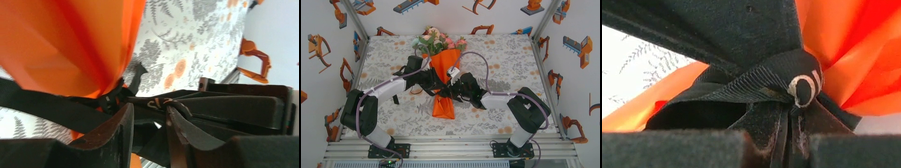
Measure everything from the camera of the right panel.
**What's the spacing between the jaw tips and the ribbon at (778, 80)? Round it.**
0.06 metres

